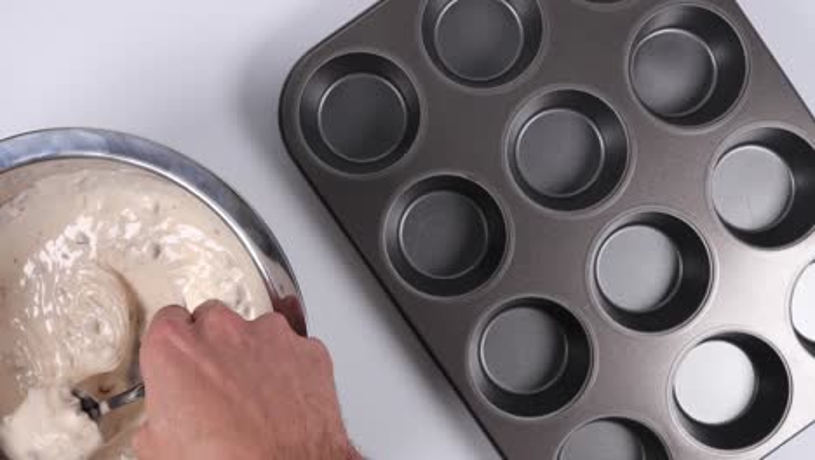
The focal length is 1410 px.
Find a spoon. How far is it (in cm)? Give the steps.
Pixel: (108, 403)
Endpoints: (80, 406), (143, 394)
Apparent size = √((143 - 80)² + (406 - 394)²) = 64 px
True size ≈ 4.0 cm
Distance from the camera = focal length · true size / apparent size = 1410 · 4.0 / 64 = 88.1 cm
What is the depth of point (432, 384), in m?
1.07
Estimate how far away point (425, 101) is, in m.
1.04
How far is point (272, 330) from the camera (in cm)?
82.6
